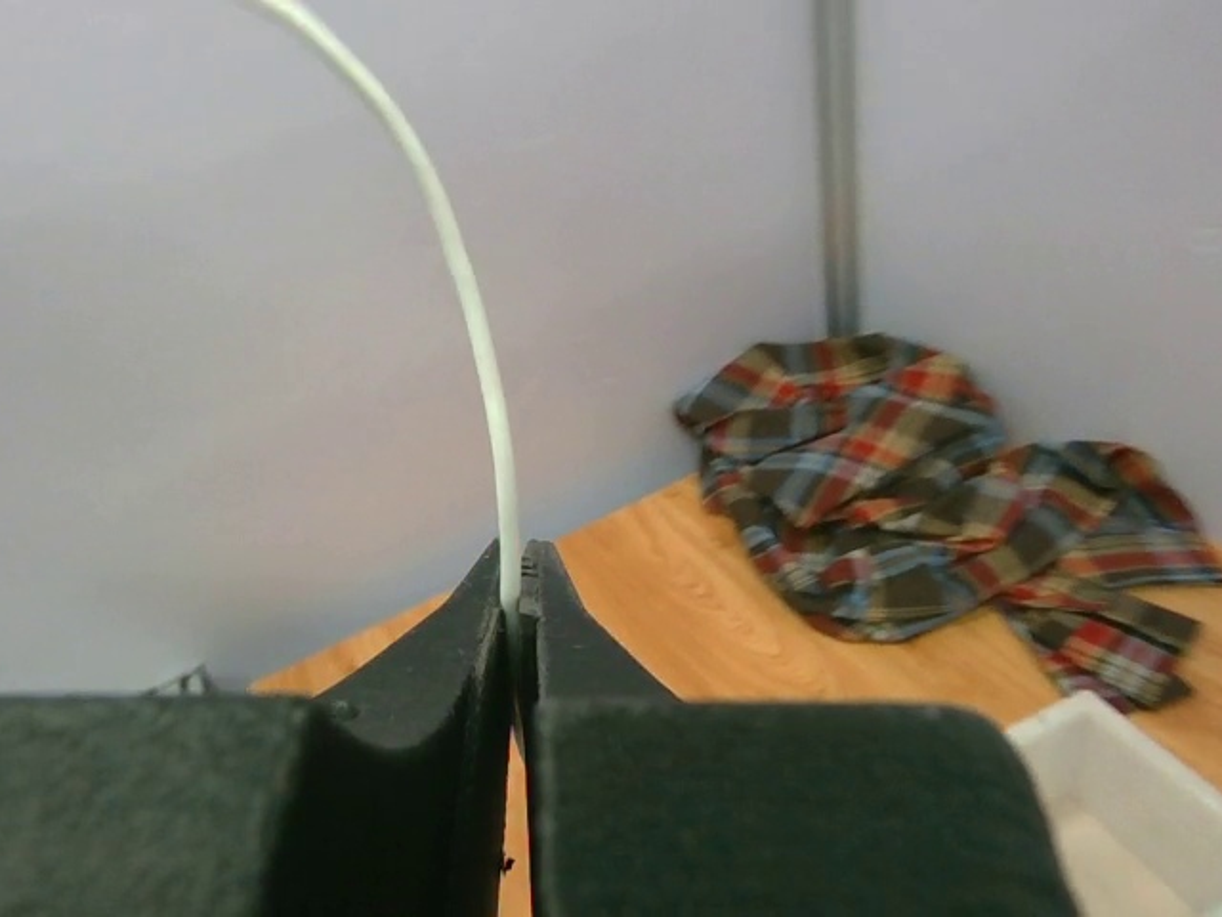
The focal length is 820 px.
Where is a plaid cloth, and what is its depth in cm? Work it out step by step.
Position in the image: (911, 524)
Edge pixels: (684, 424), (1162, 584)
Span in the image = √((1162 - 684)² + (584 - 424)²) = 504 px
Physical span ≈ 41.0 cm
Distance = focal length · physical span / span in the image = 820 · 41.0 / 504 = 66.7 cm
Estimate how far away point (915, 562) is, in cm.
63.0
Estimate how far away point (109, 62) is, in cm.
53.6
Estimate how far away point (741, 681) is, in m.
0.603
